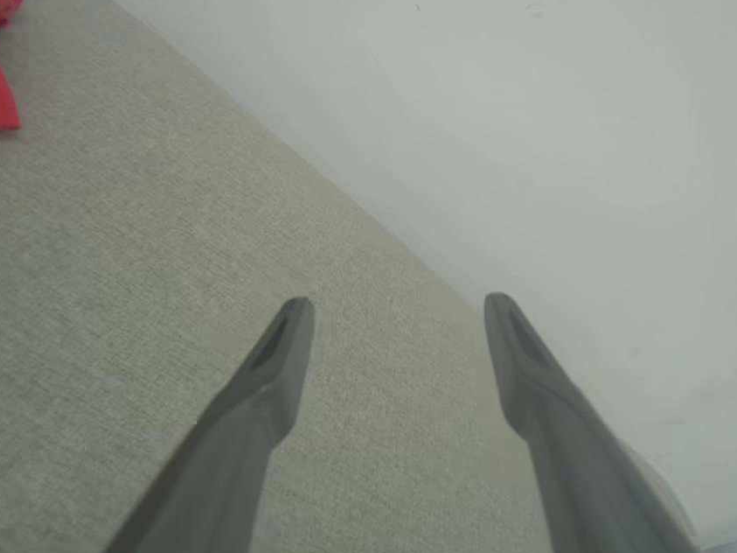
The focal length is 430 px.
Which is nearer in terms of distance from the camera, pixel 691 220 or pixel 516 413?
pixel 516 413

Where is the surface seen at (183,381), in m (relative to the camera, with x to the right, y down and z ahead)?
(-0.088, 0.050, 0.212)

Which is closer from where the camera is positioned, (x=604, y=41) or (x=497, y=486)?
(x=497, y=486)

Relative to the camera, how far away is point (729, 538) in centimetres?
92.9

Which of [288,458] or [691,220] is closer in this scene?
[288,458]

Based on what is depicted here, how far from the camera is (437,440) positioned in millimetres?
297

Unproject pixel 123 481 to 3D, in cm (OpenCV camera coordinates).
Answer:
(-9.6, 8.1, 17.5)

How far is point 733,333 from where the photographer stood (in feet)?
2.13

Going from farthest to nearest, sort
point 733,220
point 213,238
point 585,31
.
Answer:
point 733,220 → point 585,31 → point 213,238

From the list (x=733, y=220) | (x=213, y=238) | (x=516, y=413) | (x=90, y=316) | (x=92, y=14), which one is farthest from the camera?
(x=733, y=220)

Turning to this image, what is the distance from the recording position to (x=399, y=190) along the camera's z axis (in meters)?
0.65

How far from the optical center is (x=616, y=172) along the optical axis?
56.1 centimetres

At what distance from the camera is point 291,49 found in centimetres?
57.5

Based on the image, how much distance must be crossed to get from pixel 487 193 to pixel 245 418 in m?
0.59

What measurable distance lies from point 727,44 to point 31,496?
0.72 meters

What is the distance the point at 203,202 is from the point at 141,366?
0.12m

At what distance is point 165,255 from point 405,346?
181mm

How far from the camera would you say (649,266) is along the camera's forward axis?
622 mm

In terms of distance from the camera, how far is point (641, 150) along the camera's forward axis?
1.766ft

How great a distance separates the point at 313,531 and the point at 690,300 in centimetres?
70.0

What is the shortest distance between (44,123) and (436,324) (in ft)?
1.03

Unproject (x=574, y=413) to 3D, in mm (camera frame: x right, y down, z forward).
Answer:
(34, 23, 67)

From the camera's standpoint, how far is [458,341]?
405mm
